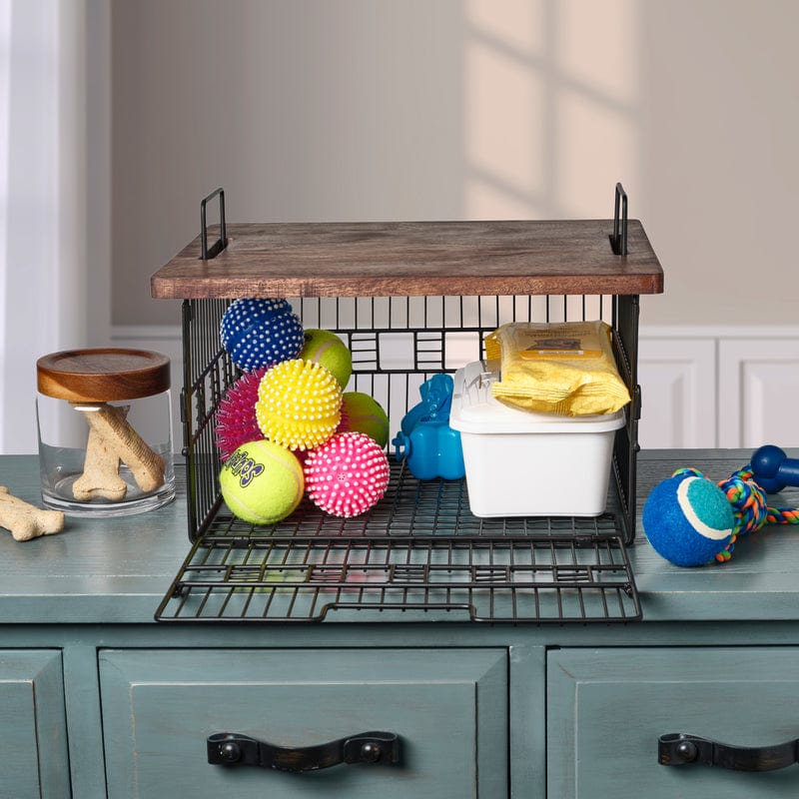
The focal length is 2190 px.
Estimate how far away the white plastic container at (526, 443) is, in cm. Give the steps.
Edge pixels: (450, 424), (625, 424)
Real size ≈ 13.0 cm
Size in pixels = 625 - 450 = 175 px
Distance = focal length · real size / size in pixels = 2190 · 13.0 / 175 = 162.7 cm
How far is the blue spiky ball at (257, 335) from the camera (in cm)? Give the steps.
Edge pixels: (220, 335), (304, 335)
Real size ≈ 6.4 cm
Size in pixels = 304 - 220 = 84 px
Distance = focal length · real size / size in pixels = 2190 · 6.4 / 84 = 166.9 cm
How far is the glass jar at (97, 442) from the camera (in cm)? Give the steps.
Edge pixels: (105, 348), (105, 517)
Real size ≈ 13.2 cm
Size in pixels = 517 - 348 = 169 px
Distance = focal length · real size / size in pixels = 2190 · 13.2 / 169 = 171.1 cm
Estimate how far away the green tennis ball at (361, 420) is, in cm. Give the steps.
Edge pixels: (344, 393), (386, 447)
Real size ≈ 5.5 cm
Size in pixels = √((386 - 344)² + (447 - 393)²) = 68 px
Distance = focal length · real size / size in pixels = 2190 · 5.5 / 68 = 177.1 cm
